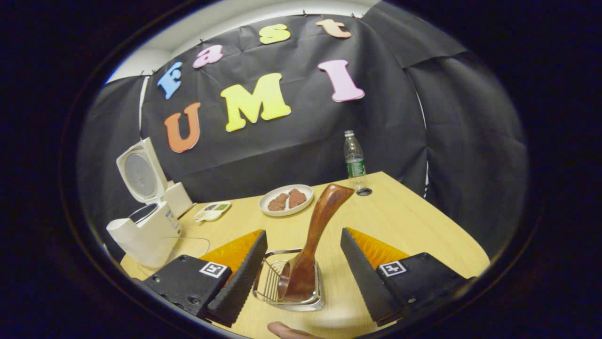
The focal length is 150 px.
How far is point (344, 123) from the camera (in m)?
0.68
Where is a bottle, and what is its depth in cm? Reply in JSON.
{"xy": [352, 149], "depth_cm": 46.8}
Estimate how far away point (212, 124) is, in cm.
69.5
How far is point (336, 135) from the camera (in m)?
0.70
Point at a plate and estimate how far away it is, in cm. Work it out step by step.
Position in the image: (304, 189)
Opposite edges: (259, 207), (313, 194)
Size in the image = sqrt((313 - 259)^2 + (207 - 194)^2) = 56 px
Real size ≈ 20.8 cm
Distance from the camera = focal length * real size / size in the image = 150 * 20.8 / 56 = 55.7 cm
